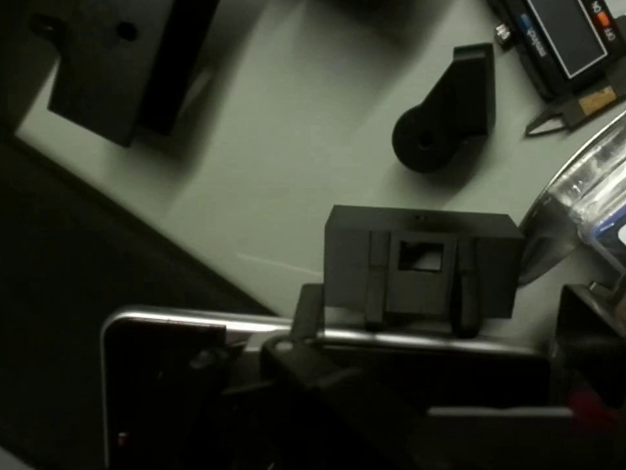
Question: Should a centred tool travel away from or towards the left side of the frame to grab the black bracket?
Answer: away from

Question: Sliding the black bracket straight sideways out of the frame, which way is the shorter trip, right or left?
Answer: right

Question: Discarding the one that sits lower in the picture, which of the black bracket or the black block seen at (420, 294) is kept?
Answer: the black bracket

